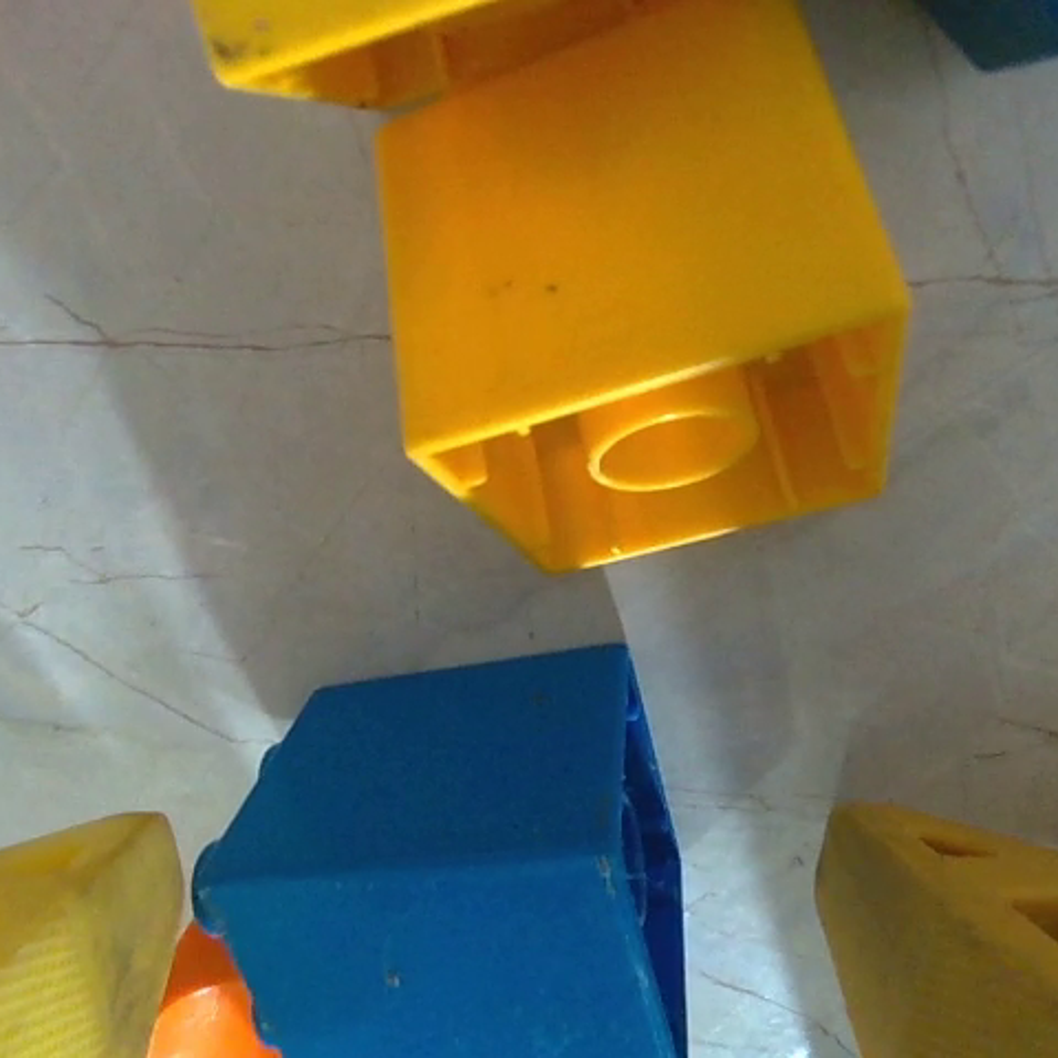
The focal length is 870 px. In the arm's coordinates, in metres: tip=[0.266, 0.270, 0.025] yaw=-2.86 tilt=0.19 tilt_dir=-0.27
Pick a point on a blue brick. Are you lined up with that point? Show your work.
Blue brick: at (450, 860)
Spot straight below the gripper: (497, 858)
Error right in the image: about -0.001 m
Error up in the image: about 0.015 m
Image right, in the arm's axes = (cos(yaw), sin(yaw)) = (cos(-2.86), sin(-2.86)) = (-0.961, -0.278)
Image up, in the arm's axes = (-sin(yaw), cos(yaw)) = (0.278, -0.961)
Move = error right * image right + error up * image up = -0.001 * (-0.961, -0.278) + 0.015 * (0.278, -0.961) = (0.005, -0.014) m
Goal = tip + move = (0.266, 0.270) + (0.005, -0.014) = (0.271, 0.256) m
Length of the move = sqrt(0.005^2 + (-0.014)^2) = 0.015 m
Lined up (within 0.02 m)? 0.015 < 0.02, so yes
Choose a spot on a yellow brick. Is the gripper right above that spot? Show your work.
Yellow brick: at (638, 287)
Spot straight below the gripper: (497, 858)
Error right in the image: about 0.012 m
Error up in the image: about 0.061 m
Image right, in the arm's axes = (cos(yaw), sin(yaw)) = (cos(-2.86), sin(-2.86)) = (-0.961, -0.278)
Image up, in the arm's axes = (-sin(yaw), cos(yaw)) = (0.278, -0.961)
Move = error right * image right + error up * image up = 0.012 * (-0.961, -0.278) + 0.061 * (0.278, -0.961) = (0.005, -0.062) m
Goal = tip + move = (0.266, 0.270) + (0.005, -0.062) = (0.271, 0.208) m
Length of the move = sqrt(0.005^2 + (-0.062)^2) = 0.062 m
Lined up (within 0.02 m)? 0.062 >= 0.02, so no
